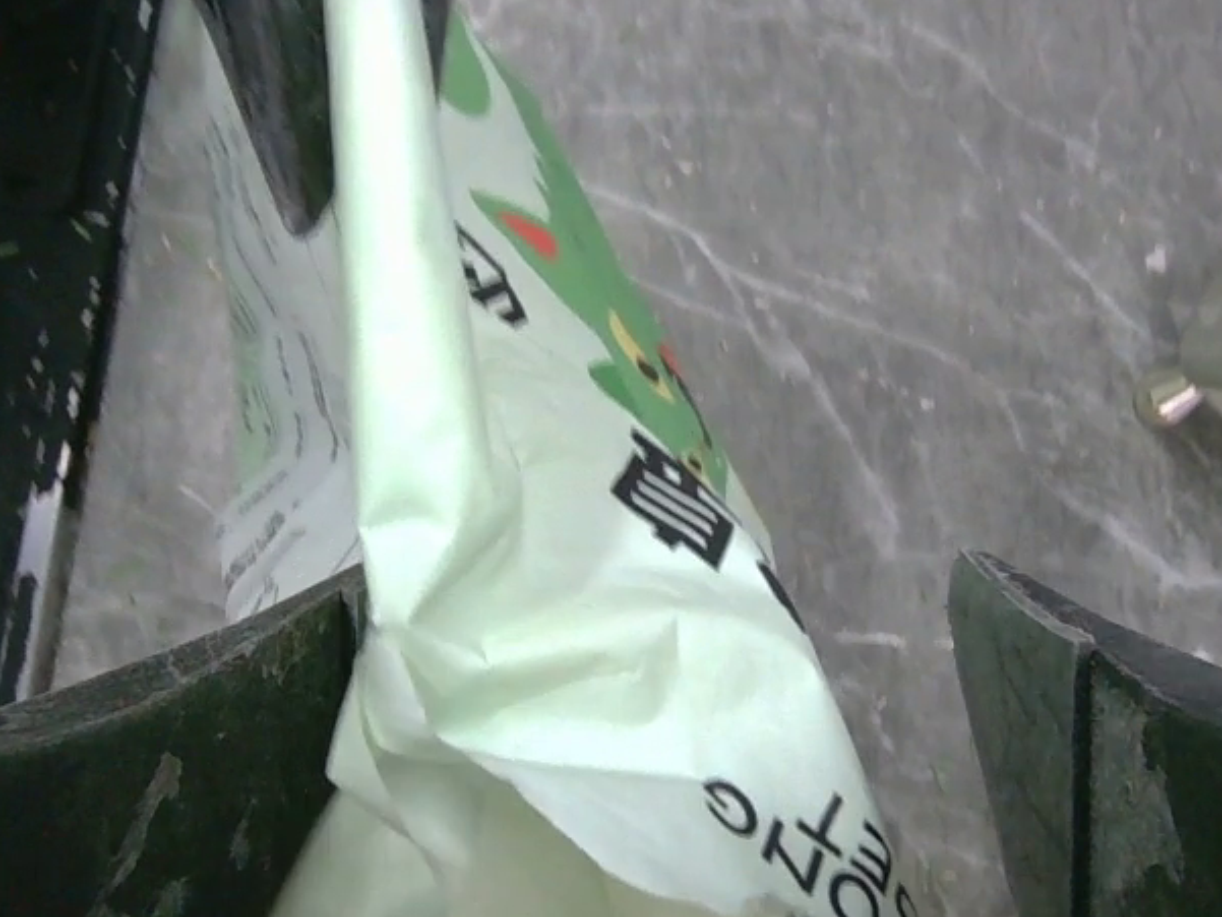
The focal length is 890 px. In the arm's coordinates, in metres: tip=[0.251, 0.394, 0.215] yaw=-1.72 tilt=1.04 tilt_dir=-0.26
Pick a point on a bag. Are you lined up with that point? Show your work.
Bag: pixel (598, 777)
Going straight down, the gripper lands at: (691, 570)
Offset right in the picture ~ -0.017 m
Offset up in the picture ~ -0.022 m
Picture right, in the arm's axes = (cos(yaw), sin(yaw)) = (cos(-1.72), sin(-1.72)) = (-0.149, -0.989)
Picture up, in the arm's axes = (-sin(yaw), cos(yaw)) = (0.989, -0.149)
Move = offset right * picture right + offset up * picture up = -0.017 * (-0.149, -0.989) + (-0.022) * (0.989, -0.149) = (-0.019, 0.020) m
New position = tip + move = (0.251, 0.394) + (-0.019, 0.020) = (0.232, 0.414) m
Length of the move = sqrt((-0.019)**2 + 0.020**2) = 0.028 m
Lined up (within 0.02 m)? 0.028 >= 0.02, so no
